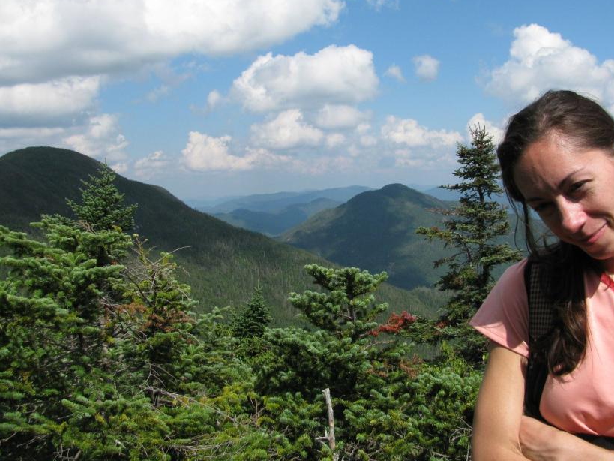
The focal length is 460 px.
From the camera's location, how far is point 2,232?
5.80 meters

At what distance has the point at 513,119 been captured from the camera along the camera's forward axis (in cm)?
155

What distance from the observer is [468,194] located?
16201mm

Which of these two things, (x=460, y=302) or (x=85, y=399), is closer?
(x=85, y=399)

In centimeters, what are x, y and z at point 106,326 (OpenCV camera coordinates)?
(-272, 129, 628)

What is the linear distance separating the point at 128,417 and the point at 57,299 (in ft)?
5.47

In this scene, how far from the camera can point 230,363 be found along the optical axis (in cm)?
917

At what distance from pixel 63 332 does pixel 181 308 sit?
261cm

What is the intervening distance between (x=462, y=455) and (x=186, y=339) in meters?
4.72

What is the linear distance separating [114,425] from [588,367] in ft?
15.8

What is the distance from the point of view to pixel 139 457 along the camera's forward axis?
16.2ft

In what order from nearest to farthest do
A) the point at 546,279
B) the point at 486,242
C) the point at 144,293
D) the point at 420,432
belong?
1. the point at 546,279
2. the point at 420,432
3. the point at 144,293
4. the point at 486,242

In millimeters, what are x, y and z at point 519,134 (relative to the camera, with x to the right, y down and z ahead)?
(702, -318, 1480)

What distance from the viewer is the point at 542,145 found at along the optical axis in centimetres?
145

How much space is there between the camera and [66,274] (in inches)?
217

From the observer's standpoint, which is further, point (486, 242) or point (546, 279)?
point (486, 242)

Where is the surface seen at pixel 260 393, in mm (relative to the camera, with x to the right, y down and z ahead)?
(-754, 2636, 7536)

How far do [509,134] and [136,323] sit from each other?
7157 mm

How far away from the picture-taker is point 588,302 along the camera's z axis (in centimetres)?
148

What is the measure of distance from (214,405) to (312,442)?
1.50 m

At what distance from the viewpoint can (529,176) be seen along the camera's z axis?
4.82ft

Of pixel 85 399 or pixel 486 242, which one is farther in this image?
pixel 486 242

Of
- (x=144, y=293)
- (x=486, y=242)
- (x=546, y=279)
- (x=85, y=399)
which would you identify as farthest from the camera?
(x=486, y=242)
